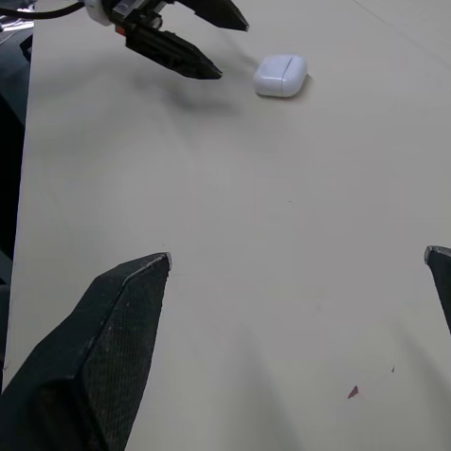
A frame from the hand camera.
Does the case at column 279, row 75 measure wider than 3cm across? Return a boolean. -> True
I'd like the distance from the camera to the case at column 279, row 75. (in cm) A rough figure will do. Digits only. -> 32
